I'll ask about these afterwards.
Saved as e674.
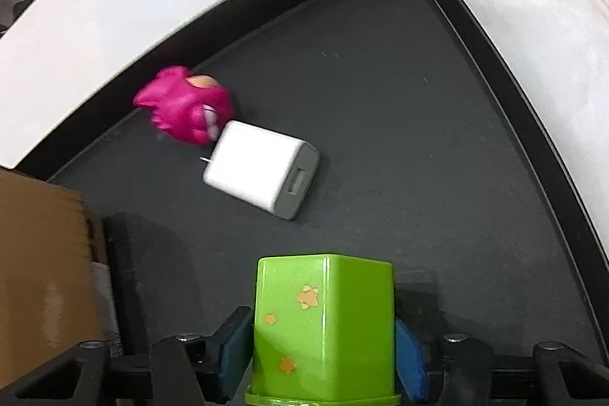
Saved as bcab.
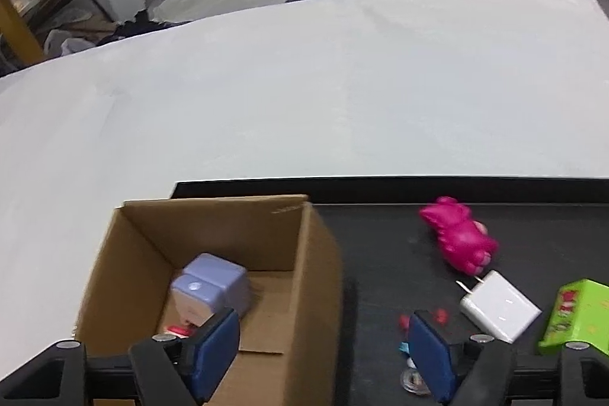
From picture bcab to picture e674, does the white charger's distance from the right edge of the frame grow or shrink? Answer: Grow.
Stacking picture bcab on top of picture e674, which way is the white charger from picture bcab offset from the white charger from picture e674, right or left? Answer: Right.
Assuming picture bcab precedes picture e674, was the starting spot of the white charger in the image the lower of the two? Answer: Yes.
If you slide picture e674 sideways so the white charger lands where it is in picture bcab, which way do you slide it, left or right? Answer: Right.
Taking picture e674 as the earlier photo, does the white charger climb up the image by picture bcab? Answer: No.
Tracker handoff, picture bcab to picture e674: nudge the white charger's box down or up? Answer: Up.
